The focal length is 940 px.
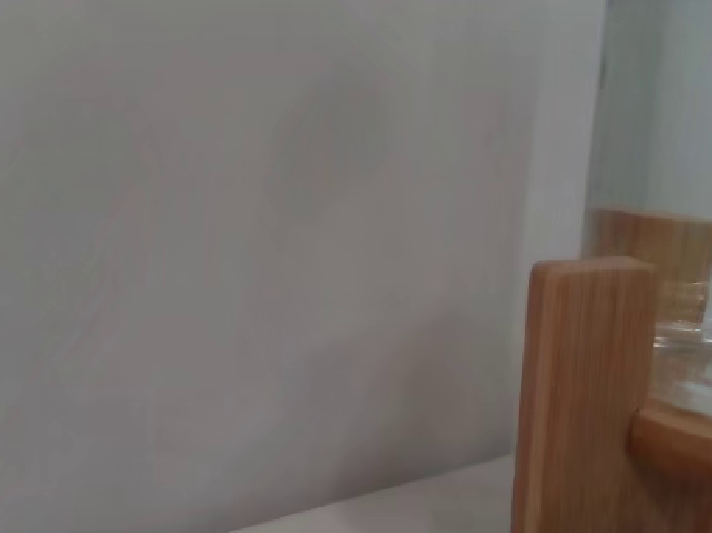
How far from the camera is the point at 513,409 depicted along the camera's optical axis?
20.76 inches

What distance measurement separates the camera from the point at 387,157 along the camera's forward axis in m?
0.43

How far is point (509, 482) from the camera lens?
1.535 feet

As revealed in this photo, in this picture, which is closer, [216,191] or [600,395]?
[600,395]

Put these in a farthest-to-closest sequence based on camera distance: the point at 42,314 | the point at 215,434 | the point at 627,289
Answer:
the point at 215,434
the point at 42,314
the point at 627,289

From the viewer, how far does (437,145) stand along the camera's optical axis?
447 mm

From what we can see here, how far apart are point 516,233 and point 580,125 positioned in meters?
0.07

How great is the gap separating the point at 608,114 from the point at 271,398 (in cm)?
19.8

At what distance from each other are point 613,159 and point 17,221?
7.93 inches

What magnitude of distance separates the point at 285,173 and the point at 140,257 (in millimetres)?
72

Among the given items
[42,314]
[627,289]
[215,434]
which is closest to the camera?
[627,289]

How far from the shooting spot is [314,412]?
43.9 centimetres

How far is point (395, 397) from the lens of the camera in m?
0.47

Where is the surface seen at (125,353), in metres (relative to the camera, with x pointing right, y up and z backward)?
(-0.091, -0.034, -0.369)

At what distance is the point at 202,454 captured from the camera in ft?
1.33

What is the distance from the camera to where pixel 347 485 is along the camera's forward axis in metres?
0.46

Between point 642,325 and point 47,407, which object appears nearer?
point 642,325

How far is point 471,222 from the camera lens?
18.69 inches

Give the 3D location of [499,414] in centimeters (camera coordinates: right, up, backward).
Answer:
(7.8, -8.1, -52.2)

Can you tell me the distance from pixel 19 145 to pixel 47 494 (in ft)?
0.45

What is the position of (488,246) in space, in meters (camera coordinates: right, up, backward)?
(0.068, 0.010, -0.487)

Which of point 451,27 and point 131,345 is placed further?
point 451,27

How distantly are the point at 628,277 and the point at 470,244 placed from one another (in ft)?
0.73
